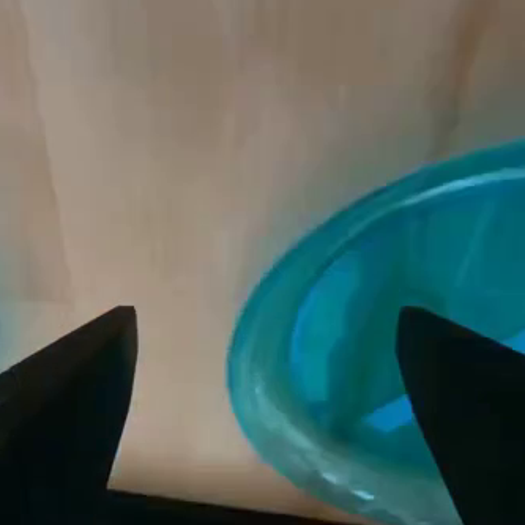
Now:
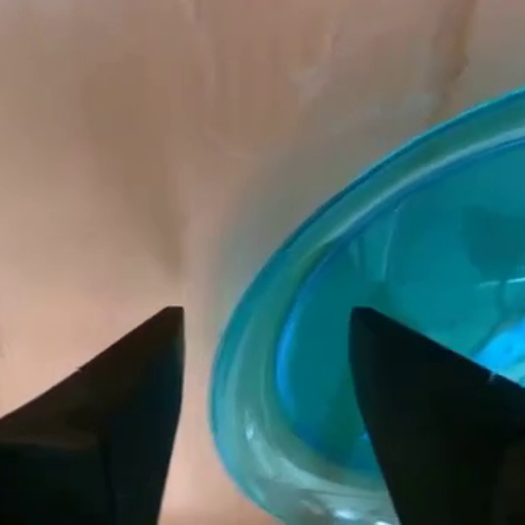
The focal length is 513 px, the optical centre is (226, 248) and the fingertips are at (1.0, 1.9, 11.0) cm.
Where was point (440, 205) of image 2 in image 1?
[436, 226]
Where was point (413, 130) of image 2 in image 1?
[415, 161]
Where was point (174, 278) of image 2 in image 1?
[211, 257]
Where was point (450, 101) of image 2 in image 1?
[448, 142]
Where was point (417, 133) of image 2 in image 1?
[419, 164]
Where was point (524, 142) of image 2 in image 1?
[523, 182]
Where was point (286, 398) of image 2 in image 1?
[297, 367]
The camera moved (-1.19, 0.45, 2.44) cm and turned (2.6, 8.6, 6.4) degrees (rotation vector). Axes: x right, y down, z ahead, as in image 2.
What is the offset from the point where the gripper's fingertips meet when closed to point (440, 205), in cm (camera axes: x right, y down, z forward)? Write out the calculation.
In image 1: (436, 226)
Lens distortion: small
Without the rotation = (436, 226) rotated by (-2.6, -8.6, -6.4) degrees = (348, 232)
Shift in x = 348 - 440 = -92 px
Pixels from centre = 348 - 226 = 122 px
Depth = (focal length * move right - pixels from centre * move ahead) / shift = (513 * (-1.19) - 122 * 2.44) / (-92) = (-610.47 - 297.68) / (-92) = -908.15 / (-92) = 9.9 cm
Right of the camera = (x - centre x) * depth / focal length = (440 - 226) * 9.9 / 513 = 4.1 cm
Down from the camera = (y - centre y) * depth / focal length = (205 - 248) * 9.9 / 513 = -0.8 cm
Offset = (right, down, depth) - fingertips = (4.1, -0.8, 9.9) - (1.0, 1.9, 11.0) = (3.1, -2.7, -1.1) cm
Would closing now pinch that exact spot? no
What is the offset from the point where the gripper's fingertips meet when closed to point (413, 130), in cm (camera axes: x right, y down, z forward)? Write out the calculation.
In image 1: (415, 161)
Lens distortion: small
Without the rotation = (415, 161) rotated by (-2.6, -8.6, -6.4) degrees = (322, 172)
Shift in x = 322 - 413 = -91 px
Pixels from centre = 322 - 226 = 96 px
Depth = (focal length * move right - pixels from centre * move ahead) / shift = (513 * (-1.19) - 96 * 2.44) / (-91) = (-610.47 - 234.24) / (-91) = -844.71 / (-91) = 9.3 cm
Right of the camera = (x - centre x) * depth / focal length = (413 - 226) * 9.3 / 513 = 3.4 cm
Down from the camera = (y - centre y) * depth / focal length = (130 - 248) * 9.3 / 513 = -2.1 cm
Offset = (right, down, depth) - fingertips = (3.4, -2.1, 9.3) - (1.0, 1.9, 11.0) = (2.4, -4.0, -1.7) cm
Would closing now pinch that exact spot? no
